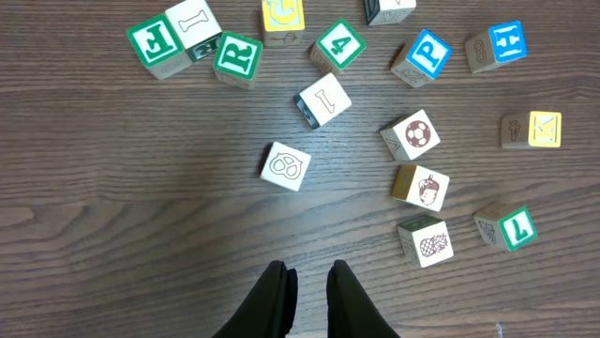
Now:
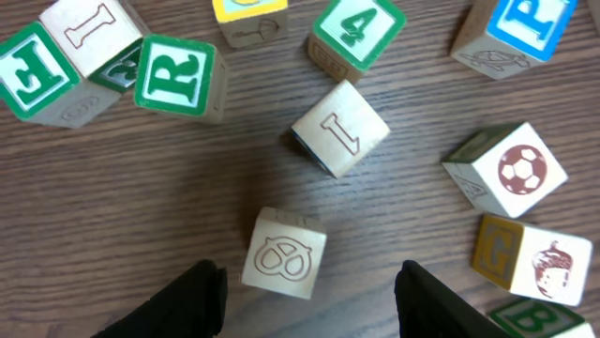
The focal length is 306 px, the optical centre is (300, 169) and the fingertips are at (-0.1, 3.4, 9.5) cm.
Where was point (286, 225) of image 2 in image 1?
[290, 147]
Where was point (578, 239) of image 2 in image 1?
[443, 175]
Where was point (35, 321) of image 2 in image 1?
[115, 200]
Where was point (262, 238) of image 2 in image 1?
[275, 153]
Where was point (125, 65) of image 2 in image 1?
[205, 45]
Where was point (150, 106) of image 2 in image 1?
[222, 70]
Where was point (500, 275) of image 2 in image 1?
[403, 194]
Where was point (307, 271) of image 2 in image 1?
[298, 174]
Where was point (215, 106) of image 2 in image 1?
[254, 77]
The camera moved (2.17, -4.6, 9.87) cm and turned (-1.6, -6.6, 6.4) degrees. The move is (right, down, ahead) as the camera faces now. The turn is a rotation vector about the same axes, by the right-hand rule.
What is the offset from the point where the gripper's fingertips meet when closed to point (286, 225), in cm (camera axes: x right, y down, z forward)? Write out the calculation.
Match in image 1: (290, 147)
Lens distortion: small
With the camera's turn undone = (290, 147) rotated by (1.6, 6.6, -6.4) degrees = (322, 138)
Shift in y = 138 - 225 = -87 px
Pixels from centre = 138 - 169 = -31 px
Depth = (focal length * move down - pixels from centre * move ahead) / shift = (306 * (-4.6) - (-31) * 9.87) / (-87) = (-1407.6 - (-305.97)) / (-87) = -1101.63 / (-87) = 12.7 cm
Right of the camera = (x - centre x) * depth / focal length = (286 - 300) * 12.7 / 306 = -0.6 cm
Down from the camera = (y - centre y) * depth / focal length = (225 - 169) * 12.7 / 306 = 2.3 cm
From the fingertips = (right, down, depth) - fingertips = (-0.6, 2.3, 12.7) - (-0.1, 3.4, 9.5) = (-0.5, -1.1, 3.2) cm
If I closed now, would that point be between the fingertips? no
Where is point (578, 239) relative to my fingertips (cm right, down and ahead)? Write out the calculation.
Match in image 1: (443, 175)
Lens distortion: small
With the camera's turn undone = (443, 175) rotated by (1.6, 6.6, -6.4) degrees = (488, 148)
Shift in y = 148 - 239 = -91 px
Pixels from centre = 148 - 169 = -21 px
Depth = (focal length * move down - pixels from centre * move ahead) / shift = (306 * (-4.6) - (-21) * 9.87) / (-91) = (-1407.6 - (-207.27)) / (-91) = -1200.33 / (-91) = 13.2 cm
Right of the camera ≈ 12.2 cm
Down from the camera ≈ 3.1 cm
From the fingertips = (right, down, depth) - fingertips = (12.2, 3.1, 13.2) - (-0.1, 3.4, 9.5) = (12.3, -0.3, 3.7) cm
If I closed now, would that point be between the fingertips? no
